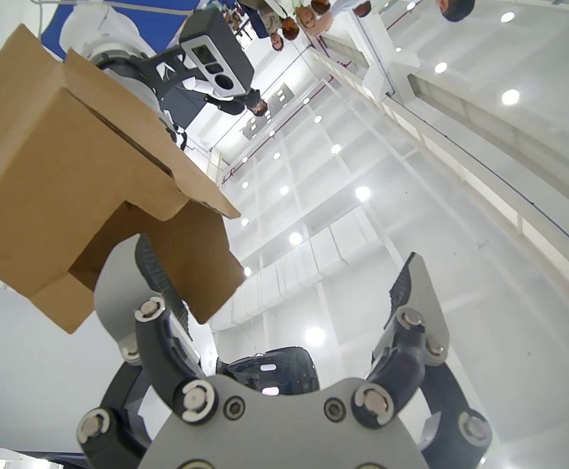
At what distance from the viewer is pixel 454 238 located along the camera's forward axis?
4.11 meters

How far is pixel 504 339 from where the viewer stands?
3010 millimetres

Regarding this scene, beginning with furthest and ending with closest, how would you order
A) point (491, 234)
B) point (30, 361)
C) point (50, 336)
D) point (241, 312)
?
point (241, 312) > point (491, 234) > point (50, 336) > point (30, 361)

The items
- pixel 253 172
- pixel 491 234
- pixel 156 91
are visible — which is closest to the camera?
pixel 156 91

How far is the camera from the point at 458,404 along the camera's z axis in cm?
6.6

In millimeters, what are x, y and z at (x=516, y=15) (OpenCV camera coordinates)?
(4129, -3917, 3749)

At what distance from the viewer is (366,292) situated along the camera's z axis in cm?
483.6

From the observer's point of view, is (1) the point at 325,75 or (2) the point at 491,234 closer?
(2) the point at 491,234

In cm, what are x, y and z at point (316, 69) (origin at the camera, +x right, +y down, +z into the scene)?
(100.0, -511.3, 735.2)

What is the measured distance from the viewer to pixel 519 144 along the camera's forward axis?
3.54 metres

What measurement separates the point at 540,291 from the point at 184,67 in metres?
4.58

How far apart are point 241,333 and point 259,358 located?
6128 millimetres

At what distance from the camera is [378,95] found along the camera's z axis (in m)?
5.93

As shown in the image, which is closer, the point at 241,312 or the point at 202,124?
the point at 241,312

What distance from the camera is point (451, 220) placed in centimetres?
427.6

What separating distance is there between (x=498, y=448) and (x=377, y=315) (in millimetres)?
2421

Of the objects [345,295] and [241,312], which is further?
[241,312]

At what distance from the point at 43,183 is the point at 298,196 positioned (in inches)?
256.15

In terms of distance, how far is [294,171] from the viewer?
701.2 centimetres

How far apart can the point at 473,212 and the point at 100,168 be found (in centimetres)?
518.9

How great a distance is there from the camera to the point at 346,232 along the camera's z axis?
559.7 centimetres

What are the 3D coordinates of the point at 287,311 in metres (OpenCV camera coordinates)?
(0.080, 1.896, 5.788)

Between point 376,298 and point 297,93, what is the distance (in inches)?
257.28
